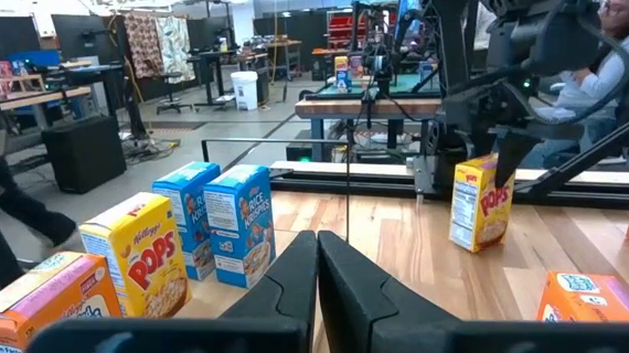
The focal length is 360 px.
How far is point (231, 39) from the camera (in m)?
5.216
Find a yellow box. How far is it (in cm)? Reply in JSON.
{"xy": [481, 203], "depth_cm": 48.6}
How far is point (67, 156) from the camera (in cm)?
323.2
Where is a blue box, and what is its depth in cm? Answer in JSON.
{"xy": [180, 186], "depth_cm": 38.0}
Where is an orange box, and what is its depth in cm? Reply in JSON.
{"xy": [65, 289], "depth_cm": 22.9}
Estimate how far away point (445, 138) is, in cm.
63.6
